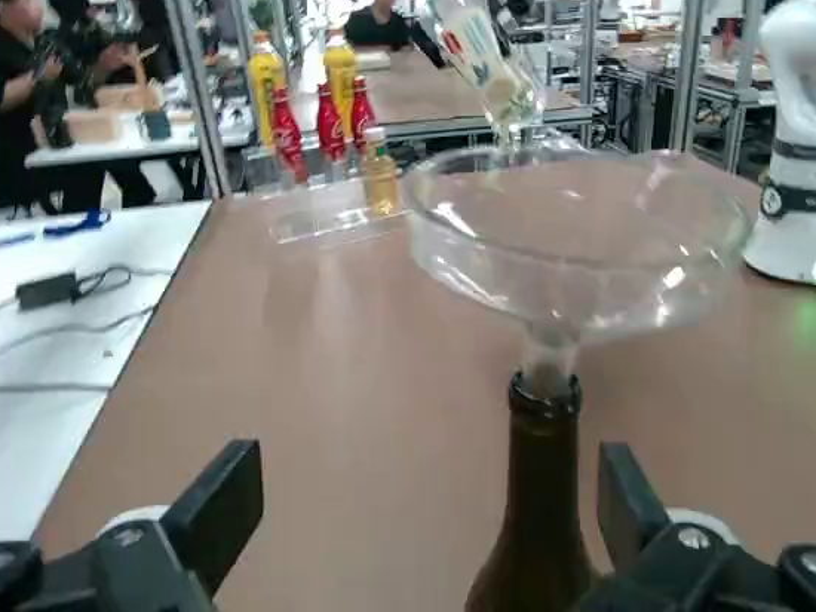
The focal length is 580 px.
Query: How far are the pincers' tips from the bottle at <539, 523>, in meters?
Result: 0.122 m
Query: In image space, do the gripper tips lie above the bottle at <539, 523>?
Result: yes
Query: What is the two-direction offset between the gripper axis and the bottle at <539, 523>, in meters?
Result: right 0.040 m / down 0.075 m
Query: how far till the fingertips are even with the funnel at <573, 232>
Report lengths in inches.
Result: 3.1 in
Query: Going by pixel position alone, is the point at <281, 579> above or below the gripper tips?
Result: below
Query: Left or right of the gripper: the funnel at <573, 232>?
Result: right
